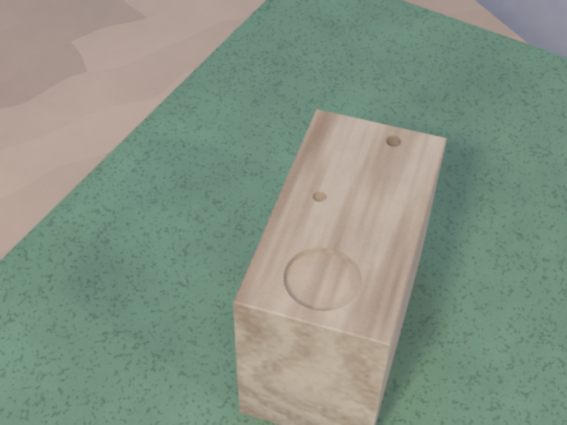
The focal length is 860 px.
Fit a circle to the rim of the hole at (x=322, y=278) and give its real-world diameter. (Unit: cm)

approximately 2.7 cm

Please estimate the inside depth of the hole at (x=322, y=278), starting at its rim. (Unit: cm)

approximately 0.4 cm

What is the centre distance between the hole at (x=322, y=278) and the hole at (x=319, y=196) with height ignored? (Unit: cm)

approximately 3.7 cm

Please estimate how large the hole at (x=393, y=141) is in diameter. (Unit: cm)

approximately 0.6 cm

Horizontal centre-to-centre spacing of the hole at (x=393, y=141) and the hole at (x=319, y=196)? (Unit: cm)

approximately 4.2 cm

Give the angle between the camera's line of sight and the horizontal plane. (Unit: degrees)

approximately 50°

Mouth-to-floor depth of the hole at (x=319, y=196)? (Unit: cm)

approximately 0.3 cm

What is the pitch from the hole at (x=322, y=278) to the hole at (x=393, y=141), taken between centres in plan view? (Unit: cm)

approximately 7.3 cm

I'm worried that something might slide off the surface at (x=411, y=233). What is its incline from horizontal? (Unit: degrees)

approximately 0°

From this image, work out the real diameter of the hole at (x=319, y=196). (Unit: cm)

approximately 0.5 cm

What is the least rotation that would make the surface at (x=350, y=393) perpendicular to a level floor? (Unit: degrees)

approximately 0°

